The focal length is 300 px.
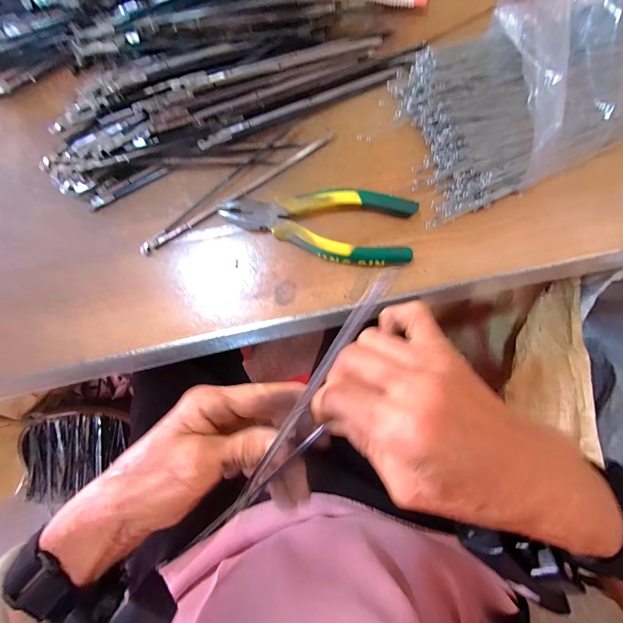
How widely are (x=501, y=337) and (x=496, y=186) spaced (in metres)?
0.280

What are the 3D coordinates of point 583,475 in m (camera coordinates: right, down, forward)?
(0.145, 0.087, 0.161)

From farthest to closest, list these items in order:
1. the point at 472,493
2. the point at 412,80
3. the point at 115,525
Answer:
1. the point at 412,80
2. the point at 115,525
3. the point at 472,493

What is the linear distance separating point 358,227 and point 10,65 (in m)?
0.324

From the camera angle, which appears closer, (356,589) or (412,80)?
(356,589)

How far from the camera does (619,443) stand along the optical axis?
47.2 centimetres

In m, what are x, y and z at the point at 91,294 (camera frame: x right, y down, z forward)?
(-0.192, -0.015, 0.264)

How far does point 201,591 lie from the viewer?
256mm

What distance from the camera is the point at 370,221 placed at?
10.00 inches

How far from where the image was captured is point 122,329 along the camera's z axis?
265 millimetres

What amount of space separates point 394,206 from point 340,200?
0.145 feet

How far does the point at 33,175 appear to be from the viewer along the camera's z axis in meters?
0.261

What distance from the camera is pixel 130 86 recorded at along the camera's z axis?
0.225 meters

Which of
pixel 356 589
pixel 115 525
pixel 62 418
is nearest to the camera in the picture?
pixel 115 525

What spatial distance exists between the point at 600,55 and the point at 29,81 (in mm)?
462

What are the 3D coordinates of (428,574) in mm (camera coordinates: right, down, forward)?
(92, 208, 239)

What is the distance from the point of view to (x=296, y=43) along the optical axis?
0.791 feet

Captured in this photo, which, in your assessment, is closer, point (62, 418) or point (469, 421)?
point (469, 421)

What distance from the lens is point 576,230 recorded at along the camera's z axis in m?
0.260

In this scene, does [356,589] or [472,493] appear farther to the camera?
[356,589]

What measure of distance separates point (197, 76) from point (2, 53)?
0.179 meters

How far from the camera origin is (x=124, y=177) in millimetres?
255

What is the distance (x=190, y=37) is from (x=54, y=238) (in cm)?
19.7
